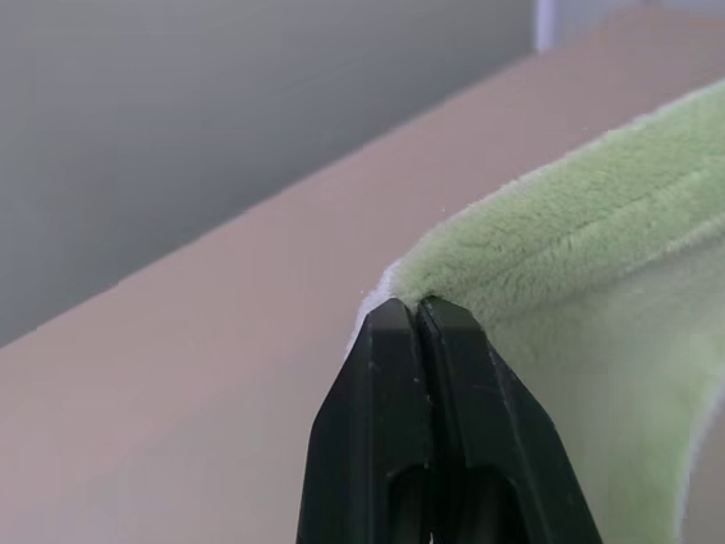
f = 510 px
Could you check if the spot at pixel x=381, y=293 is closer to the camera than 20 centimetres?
yes
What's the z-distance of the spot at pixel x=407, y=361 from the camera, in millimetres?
~73 millimetres
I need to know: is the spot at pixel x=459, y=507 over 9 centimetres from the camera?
no
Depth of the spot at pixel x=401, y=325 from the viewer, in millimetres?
~82 millimetres
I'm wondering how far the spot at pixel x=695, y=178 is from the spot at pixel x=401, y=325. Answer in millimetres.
~69 millimetres
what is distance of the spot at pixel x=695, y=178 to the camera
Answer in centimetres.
~10.0 centimetres
